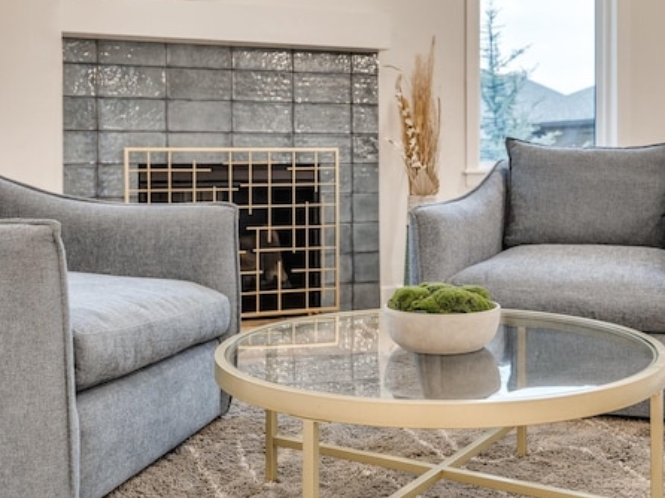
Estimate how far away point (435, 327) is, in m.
1.556
